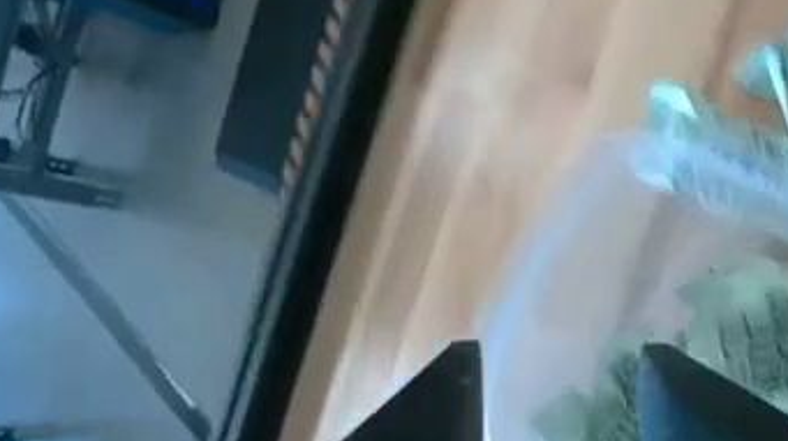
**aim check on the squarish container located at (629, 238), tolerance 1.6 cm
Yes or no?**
no

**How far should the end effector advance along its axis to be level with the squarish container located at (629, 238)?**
0.100 m

